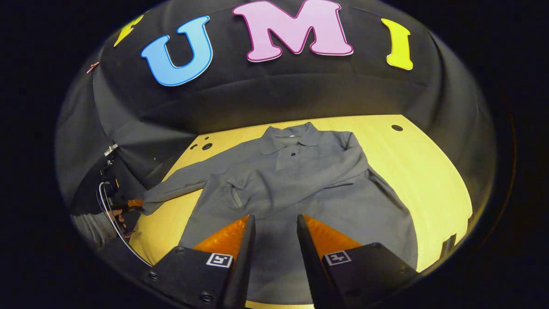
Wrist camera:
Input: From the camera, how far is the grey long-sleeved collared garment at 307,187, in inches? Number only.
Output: 12.3
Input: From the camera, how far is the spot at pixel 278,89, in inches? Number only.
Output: 19.6
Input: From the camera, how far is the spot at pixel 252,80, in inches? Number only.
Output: 18.1
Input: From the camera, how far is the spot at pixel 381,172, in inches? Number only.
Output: 12.9
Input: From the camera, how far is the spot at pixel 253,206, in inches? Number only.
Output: 12.3
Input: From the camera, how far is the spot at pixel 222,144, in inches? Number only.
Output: 24.3
